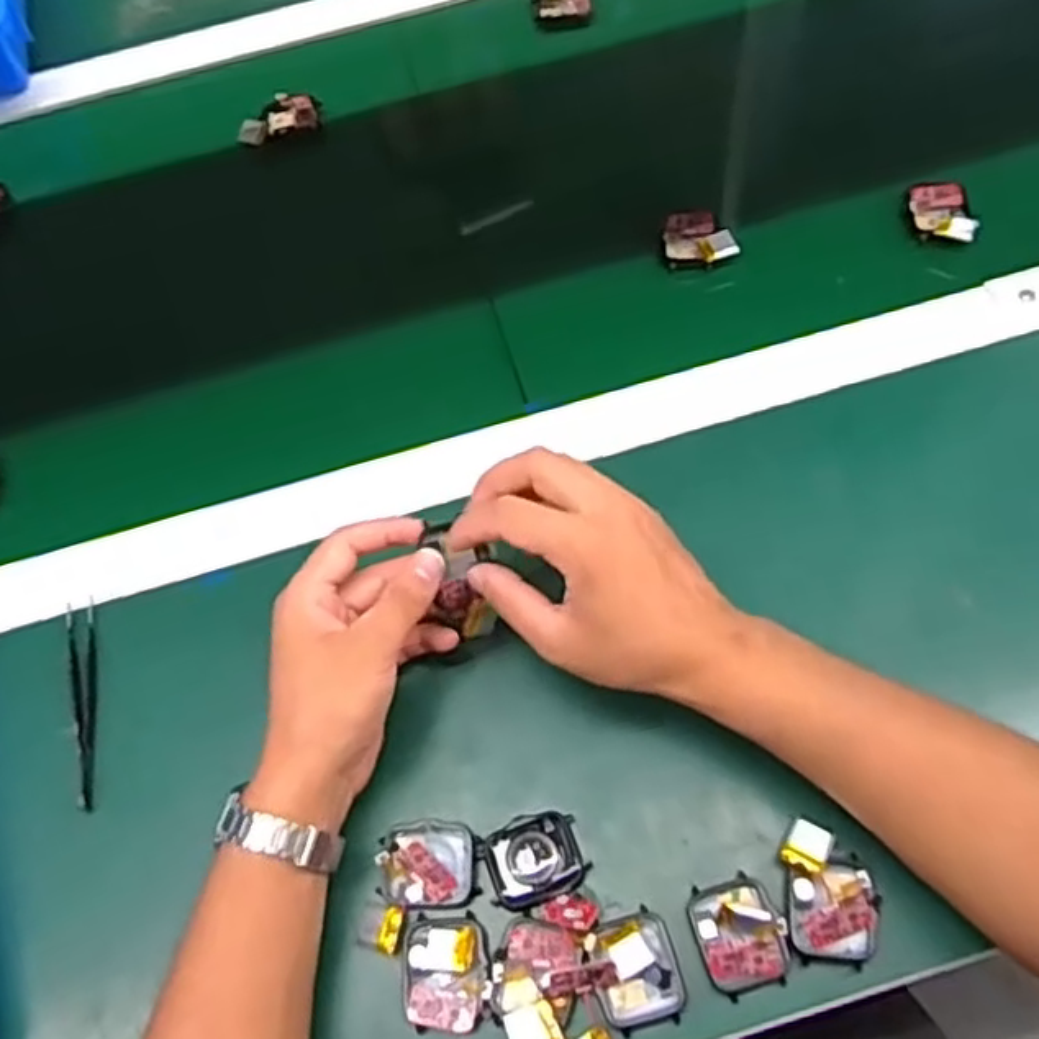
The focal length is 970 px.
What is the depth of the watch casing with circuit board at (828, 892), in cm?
44.2
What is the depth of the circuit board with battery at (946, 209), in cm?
62.0
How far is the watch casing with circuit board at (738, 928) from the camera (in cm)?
43.7
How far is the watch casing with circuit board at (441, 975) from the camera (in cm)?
44.2
